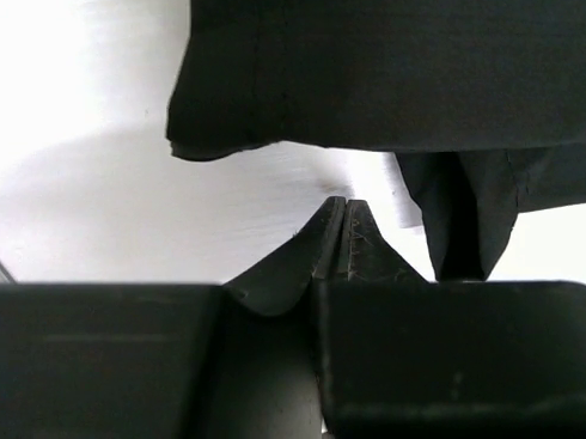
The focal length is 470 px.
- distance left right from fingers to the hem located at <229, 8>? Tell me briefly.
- Should be 2.2 centimetres left.
